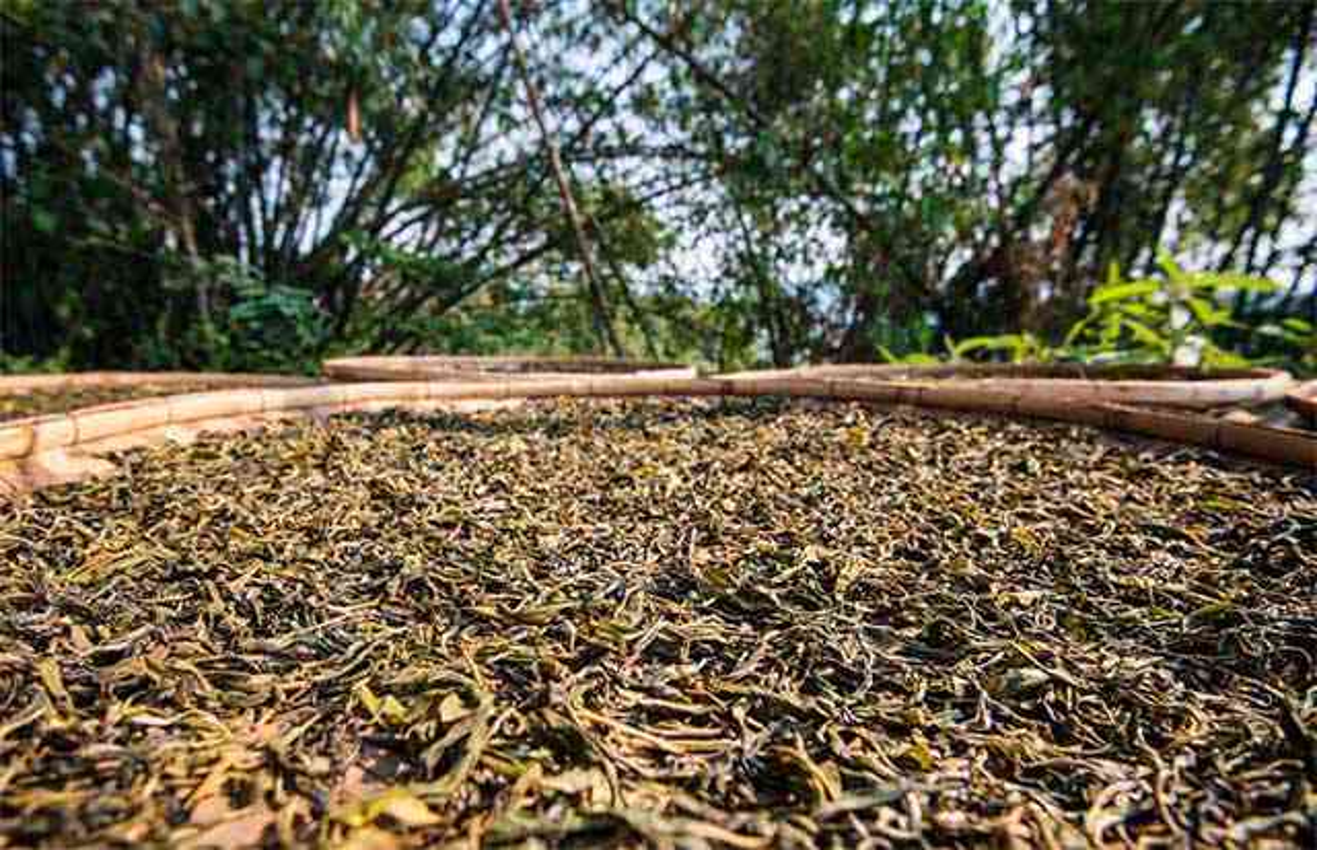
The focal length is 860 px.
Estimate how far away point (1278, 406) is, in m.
1.40
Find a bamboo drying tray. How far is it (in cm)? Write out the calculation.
Pixel: (1077, 383)
Edge pixels: (727, 375), (1291, 387)
Apparent size = sqrt((1291 - 727)**2 + (387 - 375)**2) = 564 px
Physical size ~ 95.0 cm
Distance from the camera = focal length * physical size / apparent size = 860 * 95.0 / 564 = 144.9 cm
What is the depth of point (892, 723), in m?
0.68
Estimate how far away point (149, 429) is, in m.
1.27
